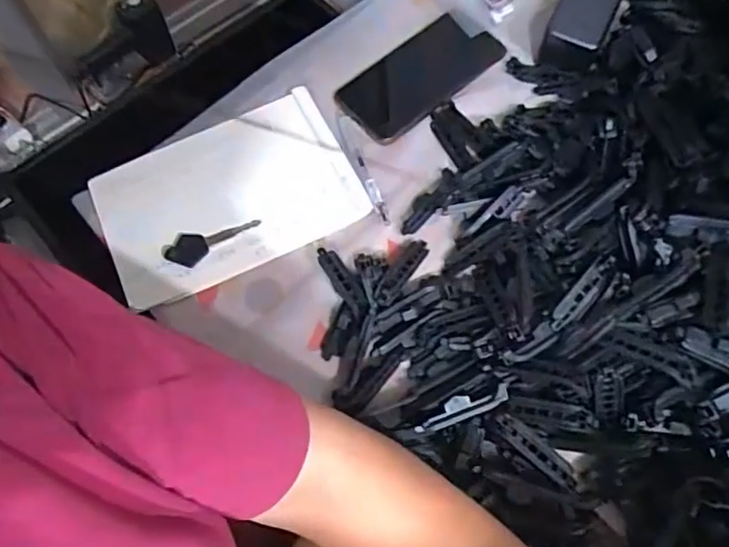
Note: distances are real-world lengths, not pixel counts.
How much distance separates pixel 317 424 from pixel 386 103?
1.105 ft

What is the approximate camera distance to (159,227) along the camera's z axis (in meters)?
0.510

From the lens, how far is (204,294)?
1.615ft

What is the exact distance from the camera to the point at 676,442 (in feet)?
1.358

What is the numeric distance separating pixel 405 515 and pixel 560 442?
0.550 ft

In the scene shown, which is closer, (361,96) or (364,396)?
(364,396)

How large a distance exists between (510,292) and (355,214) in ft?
0.494

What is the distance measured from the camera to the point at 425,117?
1.774 feet

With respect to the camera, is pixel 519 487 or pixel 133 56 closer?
pixel 519 487

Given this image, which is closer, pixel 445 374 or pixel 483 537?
pixel 483 537

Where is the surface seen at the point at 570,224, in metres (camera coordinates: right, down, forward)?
(0.173, -0.041, 0.483)

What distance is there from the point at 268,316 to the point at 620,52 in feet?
1.358

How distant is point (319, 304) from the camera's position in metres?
0.472

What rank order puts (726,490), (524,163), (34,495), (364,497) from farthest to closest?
(524,163), (726,490), (364,497), (34,495)

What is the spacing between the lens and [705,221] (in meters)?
0.429

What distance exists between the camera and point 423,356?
0.464 meters

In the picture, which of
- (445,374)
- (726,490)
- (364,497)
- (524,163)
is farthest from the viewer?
(524,163)

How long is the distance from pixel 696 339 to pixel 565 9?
1.111 ft

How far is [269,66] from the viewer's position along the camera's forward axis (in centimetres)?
57.8

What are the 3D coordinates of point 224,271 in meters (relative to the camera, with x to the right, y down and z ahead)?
(-0.120, -0.002, 0.494)

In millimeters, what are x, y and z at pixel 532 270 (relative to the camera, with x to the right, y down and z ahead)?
(136, -3, 467)

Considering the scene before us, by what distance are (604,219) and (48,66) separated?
1.084 metres

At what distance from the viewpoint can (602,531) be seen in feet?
1.343
